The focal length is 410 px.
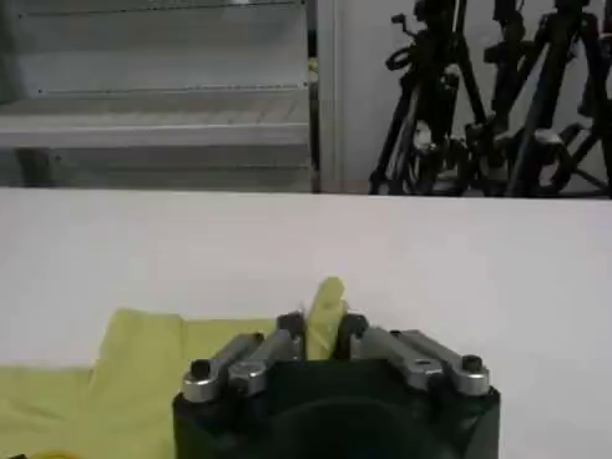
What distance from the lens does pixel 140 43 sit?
1151 mm

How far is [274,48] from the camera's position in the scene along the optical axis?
1.12 meters

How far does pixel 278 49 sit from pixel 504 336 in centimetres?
106.4

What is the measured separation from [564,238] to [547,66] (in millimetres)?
749

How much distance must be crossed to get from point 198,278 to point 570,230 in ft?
0.90

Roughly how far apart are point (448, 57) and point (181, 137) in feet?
1.80

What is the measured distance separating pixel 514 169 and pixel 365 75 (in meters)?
0.54

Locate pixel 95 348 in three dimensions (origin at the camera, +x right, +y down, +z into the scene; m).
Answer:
(-0.116, 0.065, 0.226)

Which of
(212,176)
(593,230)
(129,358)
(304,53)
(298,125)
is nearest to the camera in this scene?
(129,358)

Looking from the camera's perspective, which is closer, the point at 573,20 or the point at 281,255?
the point at 281,255

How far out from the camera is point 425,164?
0.87 meters

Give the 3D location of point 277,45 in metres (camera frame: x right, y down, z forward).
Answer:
(-0.076, -0.491, 1.112)

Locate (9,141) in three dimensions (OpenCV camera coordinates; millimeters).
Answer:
(-658, -194, 922)

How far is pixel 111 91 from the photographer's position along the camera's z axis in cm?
121.5

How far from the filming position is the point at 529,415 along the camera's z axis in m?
0.18

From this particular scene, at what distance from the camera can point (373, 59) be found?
121.9cm

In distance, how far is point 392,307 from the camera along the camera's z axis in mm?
242

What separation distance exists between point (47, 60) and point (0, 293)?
1197 millimetres

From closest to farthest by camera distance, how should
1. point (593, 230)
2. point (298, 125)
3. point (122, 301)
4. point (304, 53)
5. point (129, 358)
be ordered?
point (129, 358), point (122, 301), point (593, 230), point (298, 125), point (304, 53)

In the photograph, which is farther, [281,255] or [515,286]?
[281,255]

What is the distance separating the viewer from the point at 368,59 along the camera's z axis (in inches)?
48.15

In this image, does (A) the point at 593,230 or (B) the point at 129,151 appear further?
(B) the point at 129,151

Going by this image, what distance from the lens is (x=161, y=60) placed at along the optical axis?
1166 mm
